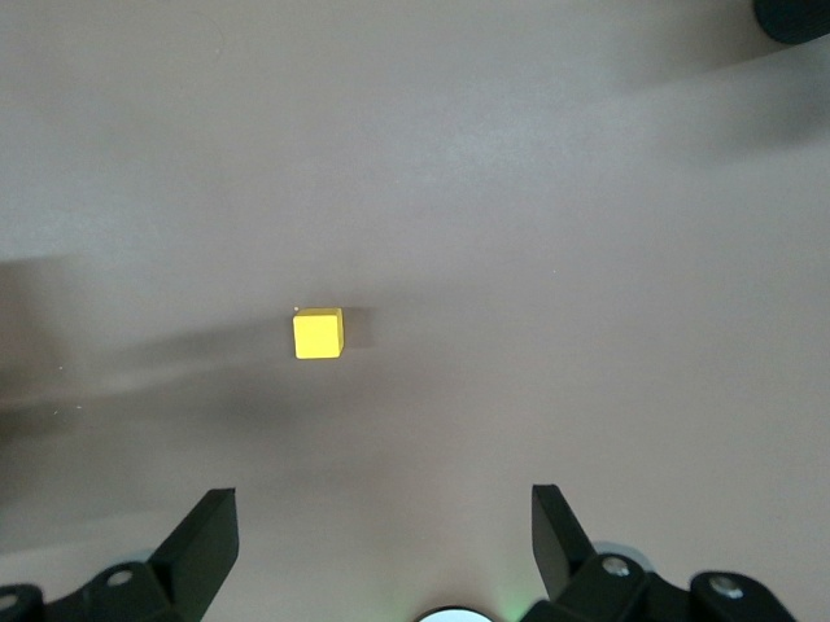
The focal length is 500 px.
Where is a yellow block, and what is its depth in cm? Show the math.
Pixel: (318, 327)
Endpoints: (318, 309), (318, 358)
Size in the image = 358 − 309 = 49 px
Real size ≈ 5.5 cm
Distance = focal length × real size ÷ size in the image = 500 × 5.5 ÷ 49 = 56.1 cm
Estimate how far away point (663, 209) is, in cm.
57.7
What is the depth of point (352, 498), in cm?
65.5
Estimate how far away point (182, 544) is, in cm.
12.5
